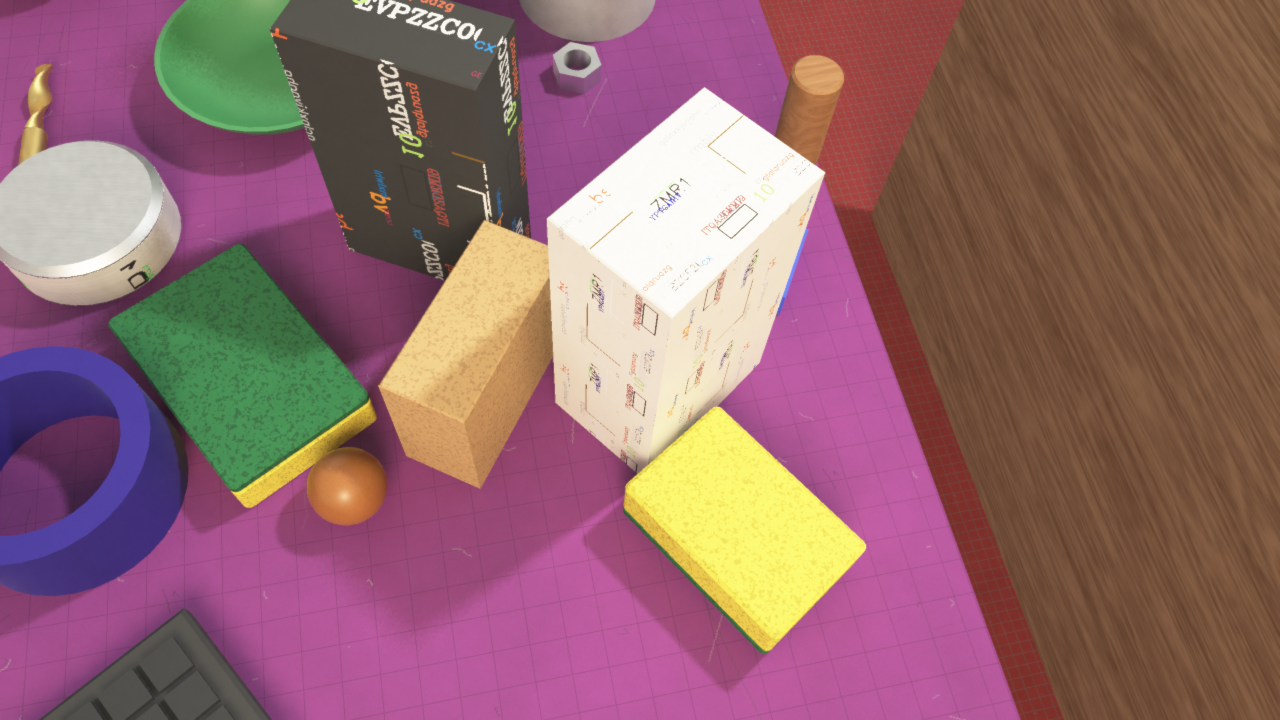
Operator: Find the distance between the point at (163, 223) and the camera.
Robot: ~51.0cm
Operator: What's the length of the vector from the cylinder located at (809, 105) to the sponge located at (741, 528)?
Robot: ~21.8cm
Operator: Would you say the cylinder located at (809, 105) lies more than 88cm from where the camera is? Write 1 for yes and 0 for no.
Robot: 0
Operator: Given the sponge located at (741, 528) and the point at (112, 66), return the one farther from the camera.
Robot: the point at (112, 66)
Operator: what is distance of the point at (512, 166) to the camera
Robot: ~46.9cm
